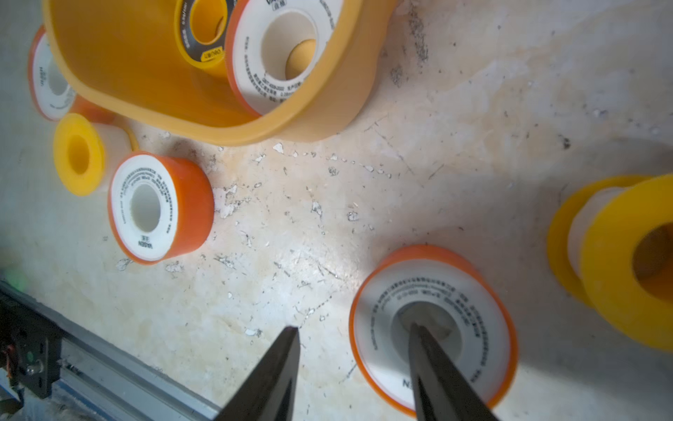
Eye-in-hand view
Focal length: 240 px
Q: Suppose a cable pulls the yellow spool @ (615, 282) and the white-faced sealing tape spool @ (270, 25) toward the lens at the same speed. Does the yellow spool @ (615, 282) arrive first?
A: yes
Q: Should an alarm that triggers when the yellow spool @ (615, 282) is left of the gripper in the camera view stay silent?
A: yes
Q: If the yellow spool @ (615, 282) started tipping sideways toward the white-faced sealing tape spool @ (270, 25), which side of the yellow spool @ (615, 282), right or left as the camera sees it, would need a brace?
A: left
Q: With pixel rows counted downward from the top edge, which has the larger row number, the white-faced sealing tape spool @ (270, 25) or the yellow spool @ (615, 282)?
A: the yellow spool
